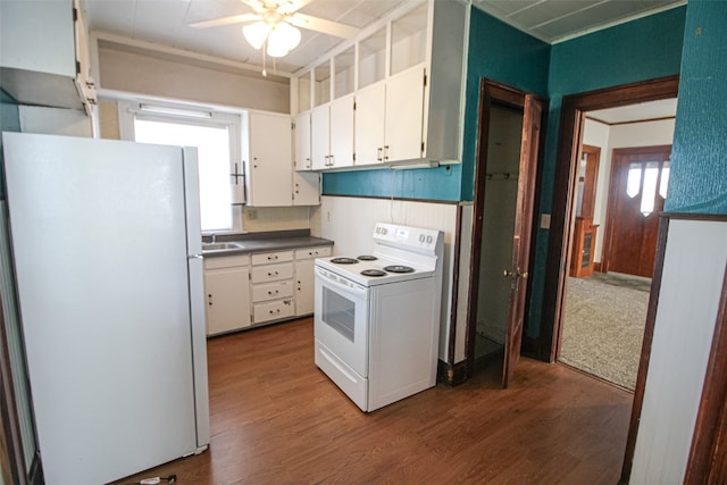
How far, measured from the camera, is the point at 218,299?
340 cm

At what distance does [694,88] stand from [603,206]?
5551mm

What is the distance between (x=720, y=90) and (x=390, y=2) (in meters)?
1.96

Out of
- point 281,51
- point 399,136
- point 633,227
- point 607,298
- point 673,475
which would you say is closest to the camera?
point 673,475

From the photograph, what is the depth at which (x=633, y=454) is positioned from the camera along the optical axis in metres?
1.67

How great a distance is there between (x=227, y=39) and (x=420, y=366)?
10.5ft

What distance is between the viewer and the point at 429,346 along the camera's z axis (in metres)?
2.58

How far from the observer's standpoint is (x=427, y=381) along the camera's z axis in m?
2.62

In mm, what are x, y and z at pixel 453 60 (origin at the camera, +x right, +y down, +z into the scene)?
(608, -1224, 2355)

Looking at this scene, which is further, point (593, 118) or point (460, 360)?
point (593, 118)

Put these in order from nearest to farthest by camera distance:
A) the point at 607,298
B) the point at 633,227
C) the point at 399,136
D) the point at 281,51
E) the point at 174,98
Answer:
the point at 281,51 → the point at 399,136 → the point at 174,98 → the point at 607,298 → the point at 633,227

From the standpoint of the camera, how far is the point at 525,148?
2.38 metres

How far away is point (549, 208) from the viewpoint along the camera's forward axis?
2.95 meters

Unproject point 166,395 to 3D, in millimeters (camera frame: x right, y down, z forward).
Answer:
(-1026, 798, 1821)

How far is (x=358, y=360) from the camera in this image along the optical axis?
236cm

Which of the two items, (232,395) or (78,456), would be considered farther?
(232,395)

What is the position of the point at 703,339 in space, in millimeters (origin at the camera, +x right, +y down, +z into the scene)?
(1355, 385, 1394)

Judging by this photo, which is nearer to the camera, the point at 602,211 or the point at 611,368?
the point at 611,368

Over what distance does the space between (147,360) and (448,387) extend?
2.02 meters

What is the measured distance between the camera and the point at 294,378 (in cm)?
275

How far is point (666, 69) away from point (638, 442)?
2273 millimetres

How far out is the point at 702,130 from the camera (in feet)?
4.56

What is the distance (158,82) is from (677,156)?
4006mm
